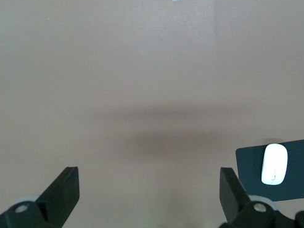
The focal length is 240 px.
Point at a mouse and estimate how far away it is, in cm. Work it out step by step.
Location: (274, 164)
Opposite edges: (272, 185), (277, 143)
Apparent size = √((277 − 272)² + (185 − 143)²) = 42 px
True size ≈ 11.2 cm
Distance from the camera = focal length × true size ÷ apparent size = 240 × 11.2 ÷ 42 = 64.0 cm
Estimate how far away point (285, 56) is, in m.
0.582
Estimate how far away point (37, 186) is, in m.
0.673
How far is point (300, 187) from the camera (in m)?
0.626
